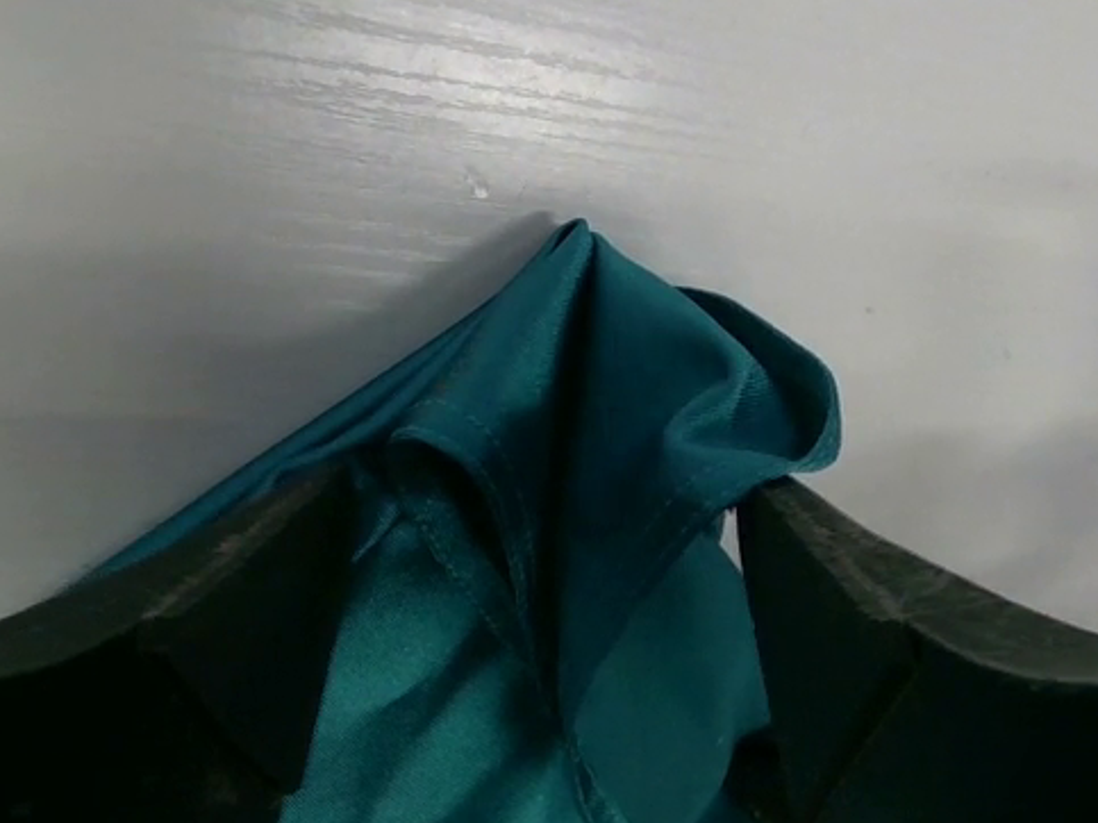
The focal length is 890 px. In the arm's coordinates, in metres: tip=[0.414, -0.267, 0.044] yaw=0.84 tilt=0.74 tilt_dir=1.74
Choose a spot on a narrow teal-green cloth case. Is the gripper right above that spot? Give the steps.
Narrow teal-green cloth case: at (478, 755)
Where the gripper would land: (537, 474)
Offset right in the picture ~ -0.006 m
Offset up in the picture ~ -0.076 m
Picture right, in the arm's axes = (cos(yaw), sin(yaw)) = (cos(0.84), sin(0.84)) = (0.667, 0.745)
Picture up, in the arm's axes = (-sin(yaw), cos(yaw)) = (-0.745, 0.667)
Move = offset right * picture right + offset up * picture up = -0.006 * (0.667, 0.745) + (-0.076) * (-0.745, 0.667) = (0.053, -0.055) m
New position = tip + move = (0.414, -0.267) + (0.053, -0.055) = (0.467, -0.322) m
Length of the move = sqrt(0.053**2 + (-0.055)**2) = 0.076 m
Lined up (within 0.02 m)? 0.076 >= 0.02, so no
